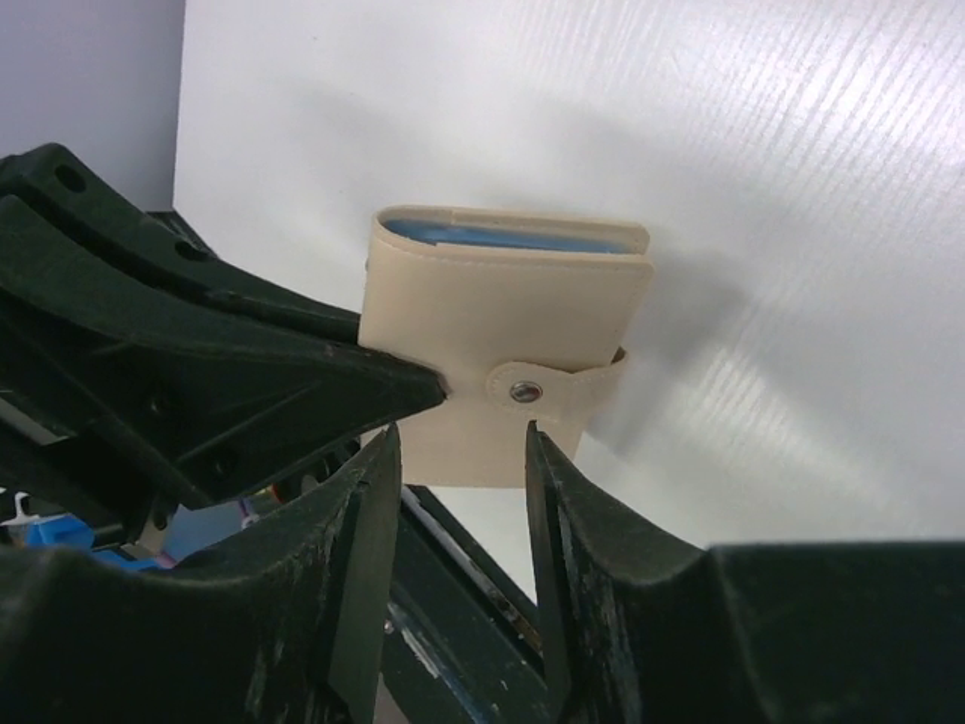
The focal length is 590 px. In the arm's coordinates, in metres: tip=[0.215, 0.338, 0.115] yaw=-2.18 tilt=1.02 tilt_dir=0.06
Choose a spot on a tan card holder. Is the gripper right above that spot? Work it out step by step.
Tan card holder: pixel (520, 328)
Going straight down, the gripper lands at: (597, 408)
Gap right in the picture ≈ -0.004 m
Gap up in the picture ≈ 0.027 m
Picture right, in the arm's axes = (cos(yaw), sin(yaw)) = (cos(-2.18), sin(-2.18)) = (-0.572, -0.820)
Picture up, in the arm's axes = (-sin(yaw), cos(yaw)) = (0.820, -0.572)
Move = gap right * picture right + gap up * picture up = -0.004 * (-0.572, -0.820) + 0.027 * (0.820, -0.572) = (0.024, -0.012) m
Goal = tip + move = (0.215, 0.338) + (0.024, -0.012) = (0.239, 0.326) m
Distance to move = sqrt(0.024^2 + (-0.012)^2) = 0.027 m
Lined up (within 0.02 m)? 0.027 >= 0.02, so no
